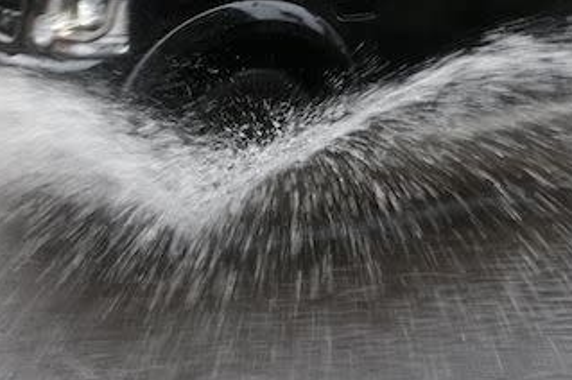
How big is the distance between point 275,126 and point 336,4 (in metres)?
0.56

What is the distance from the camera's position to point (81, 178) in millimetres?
4402

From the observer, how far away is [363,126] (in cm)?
457

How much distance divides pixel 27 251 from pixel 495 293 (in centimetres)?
189

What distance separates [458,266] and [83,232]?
1.60m

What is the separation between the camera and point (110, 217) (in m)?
4.35

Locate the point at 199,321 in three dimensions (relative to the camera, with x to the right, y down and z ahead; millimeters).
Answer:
(-298, 455, 3443)

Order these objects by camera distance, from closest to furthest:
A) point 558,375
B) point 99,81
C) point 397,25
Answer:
point 558,375
point 99,81
point 397,25

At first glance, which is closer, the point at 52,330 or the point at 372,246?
the point at 52,330

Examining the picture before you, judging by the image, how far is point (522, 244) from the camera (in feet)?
14.0

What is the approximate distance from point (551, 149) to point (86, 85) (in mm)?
3019

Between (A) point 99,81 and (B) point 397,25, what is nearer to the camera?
(A) point 99,81

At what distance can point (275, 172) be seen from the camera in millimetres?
4345

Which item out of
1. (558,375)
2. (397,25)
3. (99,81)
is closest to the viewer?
(558,375)

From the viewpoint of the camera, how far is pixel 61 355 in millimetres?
3191

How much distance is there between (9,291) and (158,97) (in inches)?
36.1

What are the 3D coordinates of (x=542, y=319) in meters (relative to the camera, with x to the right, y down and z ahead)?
(0.89, 0.45, 3.50)

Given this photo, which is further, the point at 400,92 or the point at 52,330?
the point at 400,92

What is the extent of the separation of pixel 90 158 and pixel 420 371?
1.73 metres

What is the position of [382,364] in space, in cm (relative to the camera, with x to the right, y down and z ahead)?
(30, 55, 314)

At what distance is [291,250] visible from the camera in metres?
4.14

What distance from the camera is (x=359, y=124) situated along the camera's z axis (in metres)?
4.49

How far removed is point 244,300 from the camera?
362 cm
